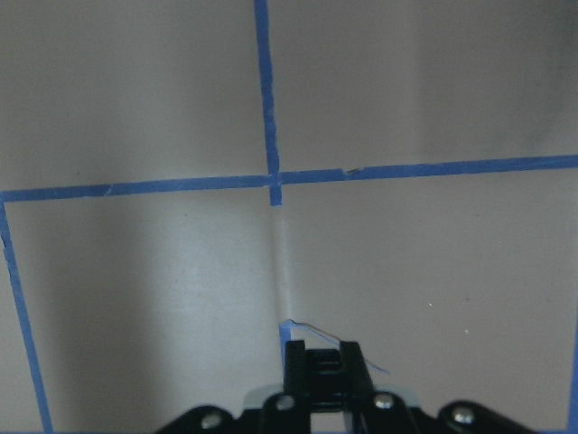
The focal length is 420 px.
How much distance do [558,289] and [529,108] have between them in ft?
0.49

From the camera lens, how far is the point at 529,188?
0.33 meters

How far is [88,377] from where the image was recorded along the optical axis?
0.39m

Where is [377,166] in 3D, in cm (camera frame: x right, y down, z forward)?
(6.8, -4.0, 33.1)

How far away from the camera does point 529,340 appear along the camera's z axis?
0.35 meters

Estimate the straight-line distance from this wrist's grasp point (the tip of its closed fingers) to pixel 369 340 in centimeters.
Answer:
21.7

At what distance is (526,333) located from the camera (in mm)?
351

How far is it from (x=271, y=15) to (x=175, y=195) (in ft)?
0.52

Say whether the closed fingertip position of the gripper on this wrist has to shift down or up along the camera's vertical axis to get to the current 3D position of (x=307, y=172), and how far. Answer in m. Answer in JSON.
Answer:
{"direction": "up", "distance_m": 0.093}

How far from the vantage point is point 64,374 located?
0.40 metres

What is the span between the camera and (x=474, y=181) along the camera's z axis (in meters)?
0.33

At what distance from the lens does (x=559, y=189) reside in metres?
0.32

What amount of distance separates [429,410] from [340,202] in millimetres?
205

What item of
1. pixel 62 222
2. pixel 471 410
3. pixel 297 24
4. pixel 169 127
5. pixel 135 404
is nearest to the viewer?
pixel 471 410

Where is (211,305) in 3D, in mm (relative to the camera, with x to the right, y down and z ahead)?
(-69, 77, 368)

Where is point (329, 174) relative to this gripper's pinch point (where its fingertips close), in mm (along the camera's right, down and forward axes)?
(19, -91, 175)

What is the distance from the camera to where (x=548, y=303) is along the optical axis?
34.5cm

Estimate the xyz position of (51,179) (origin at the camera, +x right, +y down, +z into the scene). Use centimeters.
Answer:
(-20.2, -3.2, 35.4)

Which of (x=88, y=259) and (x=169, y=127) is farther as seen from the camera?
(x=88, y=259)

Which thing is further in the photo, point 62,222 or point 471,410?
point 62,222

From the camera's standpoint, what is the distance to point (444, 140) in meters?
0.32

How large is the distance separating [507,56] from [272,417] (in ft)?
1.01

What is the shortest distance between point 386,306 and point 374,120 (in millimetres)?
155

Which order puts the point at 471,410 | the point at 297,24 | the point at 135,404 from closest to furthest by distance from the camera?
the point at 471,410 < the point at 297,24 < the point at 135,404

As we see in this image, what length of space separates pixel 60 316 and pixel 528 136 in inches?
16.67

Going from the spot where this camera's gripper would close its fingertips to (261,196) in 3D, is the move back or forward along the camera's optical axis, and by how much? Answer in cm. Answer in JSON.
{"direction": "forward", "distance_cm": 18.3}

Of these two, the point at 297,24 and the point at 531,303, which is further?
the point at 531,303
